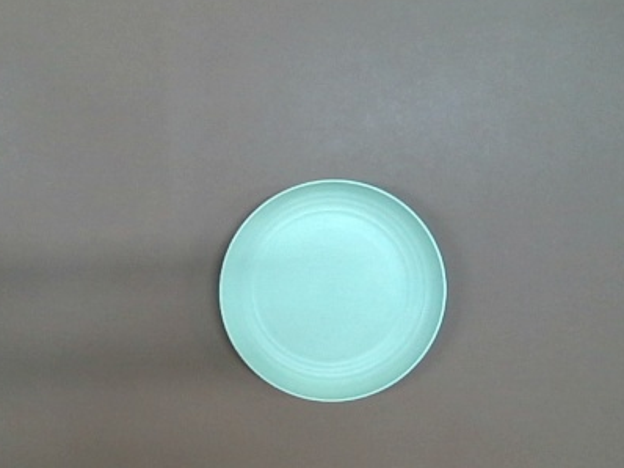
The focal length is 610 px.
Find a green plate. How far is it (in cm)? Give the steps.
Position in the image: (333, 278)
Edge pixels: (253, 370), (412, 211)
Apparent size = sqrt((412 - 253)**2 + (370 - 211)**2) = 225 px
Real size ~ 22.4 cm
Depth = focal length * real size / apparent size = 610 * 22.4 / 225 = 60.7 cm
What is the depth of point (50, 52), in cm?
60.0
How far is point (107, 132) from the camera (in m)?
0.612
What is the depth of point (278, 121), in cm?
59.7
